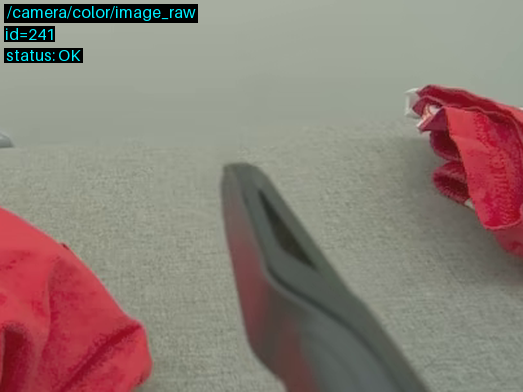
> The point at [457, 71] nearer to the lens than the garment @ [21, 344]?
no
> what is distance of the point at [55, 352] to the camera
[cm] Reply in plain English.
Close to 22.4 cm.
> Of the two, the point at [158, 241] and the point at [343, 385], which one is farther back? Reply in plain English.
The point at [158, 241] is more distant.
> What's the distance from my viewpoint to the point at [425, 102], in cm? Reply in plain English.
About 42.0 cm.
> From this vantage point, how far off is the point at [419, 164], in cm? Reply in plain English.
Roughly 43.6 cm from the viewpoint.
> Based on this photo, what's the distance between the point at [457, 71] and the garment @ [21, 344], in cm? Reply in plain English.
It's about 71.3 cm.
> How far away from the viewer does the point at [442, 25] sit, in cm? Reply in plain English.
Depth: 78.7 cm.
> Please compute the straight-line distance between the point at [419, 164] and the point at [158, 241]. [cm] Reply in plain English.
It's about 17.9 cm.
